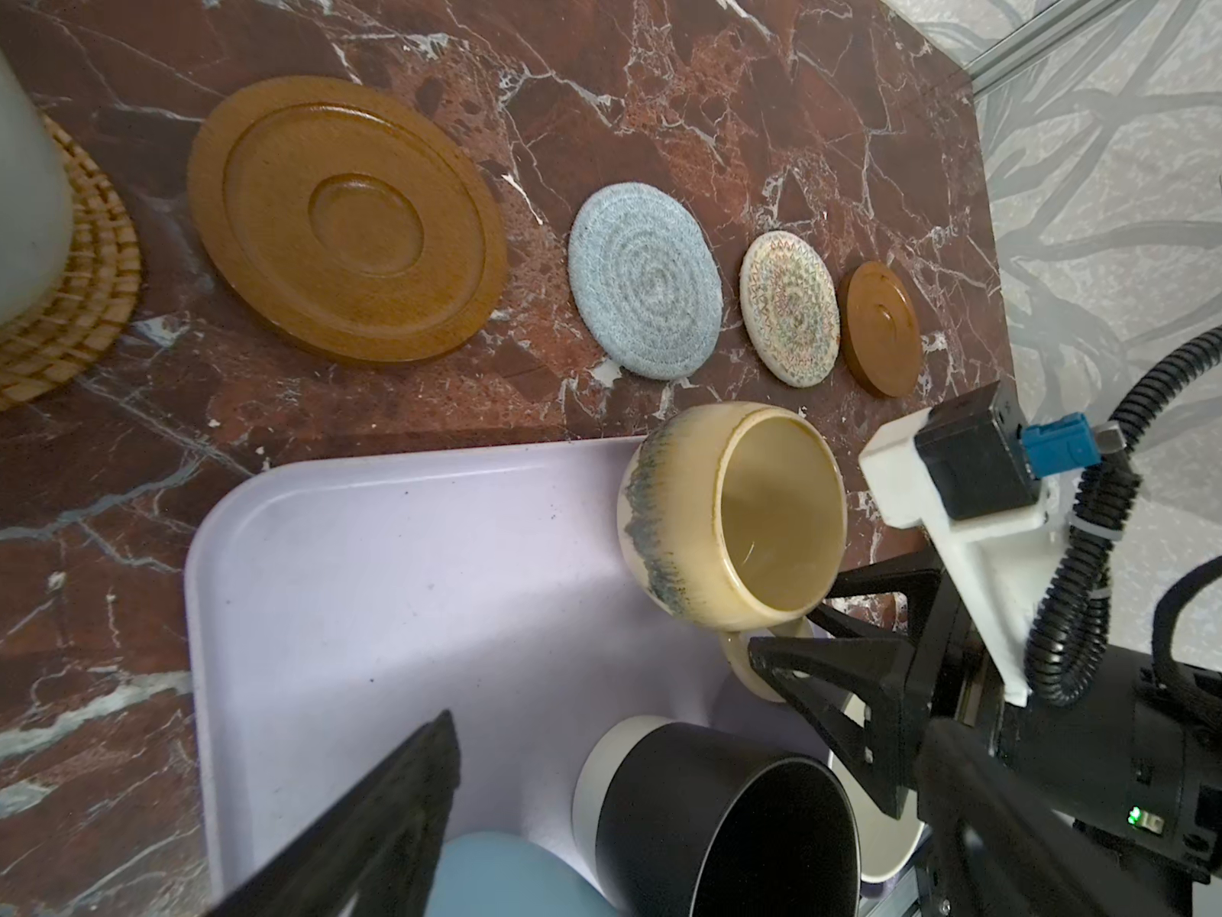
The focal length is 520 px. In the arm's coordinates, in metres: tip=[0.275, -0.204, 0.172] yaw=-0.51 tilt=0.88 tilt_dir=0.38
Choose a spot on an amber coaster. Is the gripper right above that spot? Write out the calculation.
Amber coaster: at (347, 215)
Where the gripper would land: (452, 643)
Offset right in the picture: about -0.054 m
Offset up in the picture: about 0.161 m
Picture right, in the arm's axes = (cos(yaw), sin(yaw)) = (cos(-0.51), sin(-0.51)) = (0.873, -0.488)
Picture up, in the arm's axes = (-sin(yaw), cos(yaw)) = (0.488, 0.873)
Move = offset right * picture right + offset up * picture up = -0.054 * (0.873, -0.488) + 0.161 * (0.488, 0.873) = (0.031, 0.167) m
New position = tip + move = (0.275, -0.204) + (0.031, 0.167) = (0.306, -0.037) m
Length of the move = sqrt(0.031^2 + 0.167^2) = 0.170 m
Lined up (within 0.02 m)? 0.170 >= 0.02, so no
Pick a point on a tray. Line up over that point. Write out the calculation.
Tray: at (397, 587)
Where the gripper would land: (452, 643)
Offset right in the picture: about -0.023 m
Offset up in the picture: about 0.023 m
Picture right, in the arm's axes = (cos(yaw), sin(yaw)) = (cos(-0.51), sin(-0.51)) = (0.873, -0.488)
Picture up, in the arm's axes = (-sin(yaw), cos(yaw)) = (0.488, 0.873)
Move = offset right * picture right + offset up * picture up = -0.023 * (0.873, -0.488) + 0.023 * (0.488, 0.873) = (-0.009, 0.031) m
New position = tip + move = (0.275, -0.204) + (-0.009, 0.031) = (0.266, -0.173) m
Length of the move = sqrt((-0.009)^2 + 0.031^2) = 0.032 m
Lined up already (within 0.02 m)? 0.032 >= 0.02, so no
